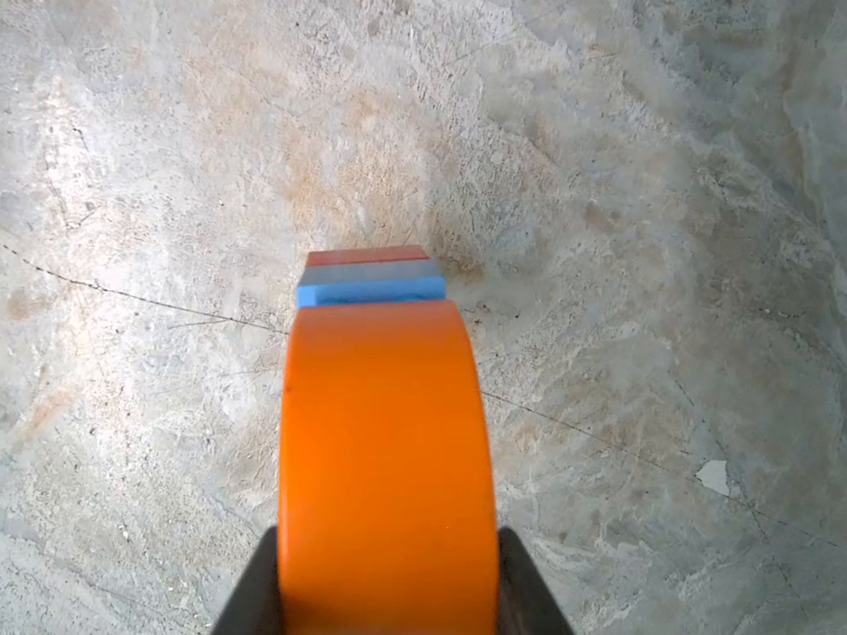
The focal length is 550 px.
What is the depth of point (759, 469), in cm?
26.9
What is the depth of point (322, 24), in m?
0.21
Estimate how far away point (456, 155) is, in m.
0.23
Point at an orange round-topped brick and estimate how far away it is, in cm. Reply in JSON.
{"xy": [385, 448], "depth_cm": 8.1}
